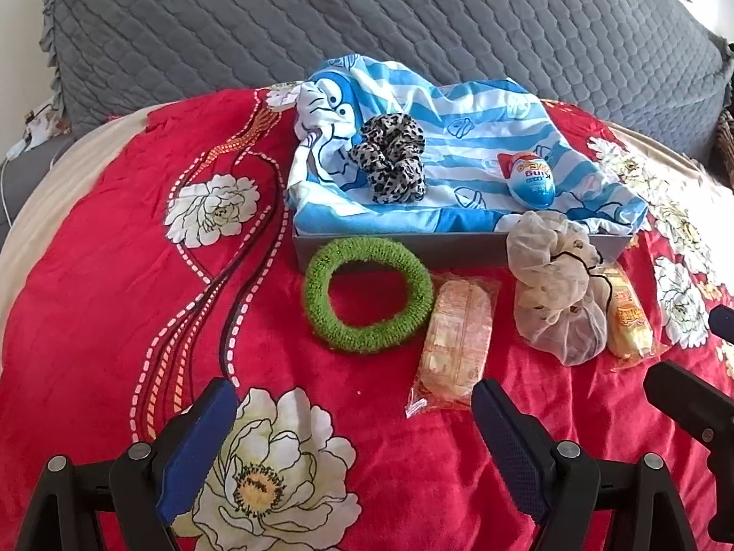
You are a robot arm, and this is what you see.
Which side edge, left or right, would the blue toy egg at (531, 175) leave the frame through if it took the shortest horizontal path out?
Right.

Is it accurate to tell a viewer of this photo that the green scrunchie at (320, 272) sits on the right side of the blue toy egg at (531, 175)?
No.

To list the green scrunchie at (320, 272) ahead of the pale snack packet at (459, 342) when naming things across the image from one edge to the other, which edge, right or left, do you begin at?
Left.

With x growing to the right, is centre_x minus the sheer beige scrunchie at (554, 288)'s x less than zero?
Yes.

